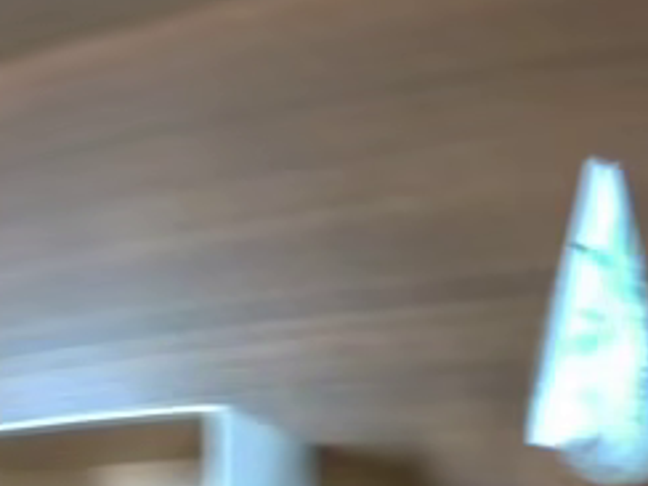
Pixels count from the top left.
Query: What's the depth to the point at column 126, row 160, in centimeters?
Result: Approximately 55.6cm.
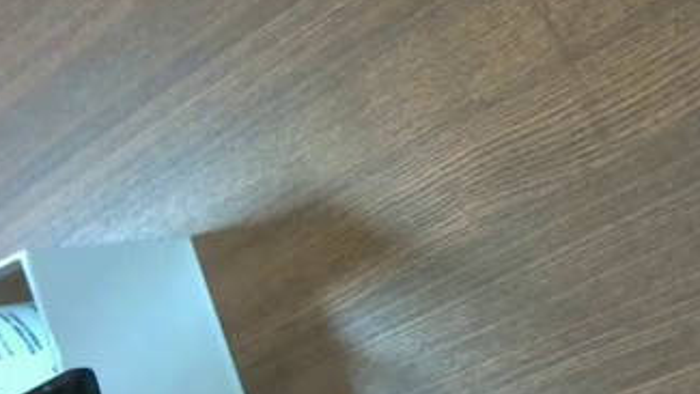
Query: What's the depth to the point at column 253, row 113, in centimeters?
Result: Approximately 38.1cm.
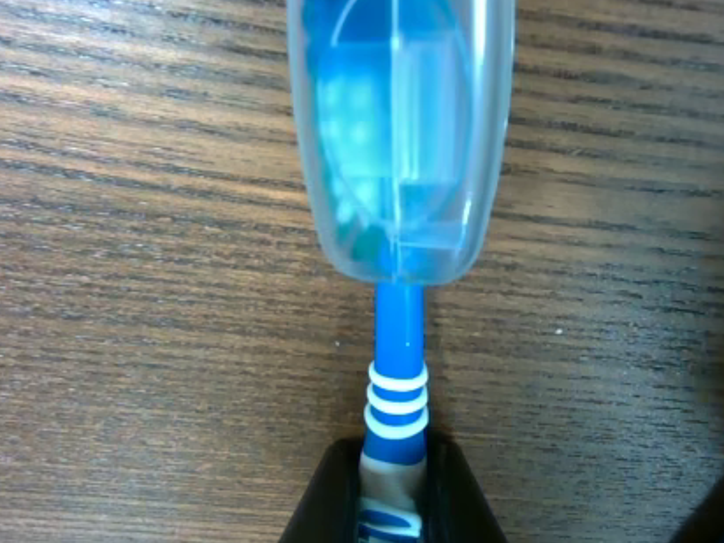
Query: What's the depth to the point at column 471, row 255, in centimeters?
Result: Approximately 6.9cm.
